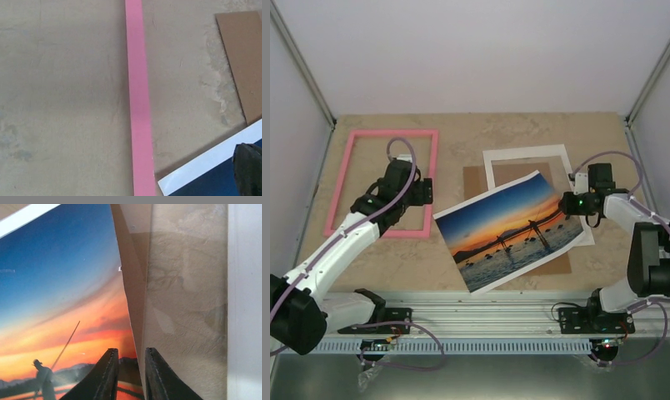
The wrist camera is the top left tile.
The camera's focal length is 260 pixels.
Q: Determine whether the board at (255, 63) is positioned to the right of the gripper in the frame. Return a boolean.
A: True
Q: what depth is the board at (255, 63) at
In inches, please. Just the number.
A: 11.8
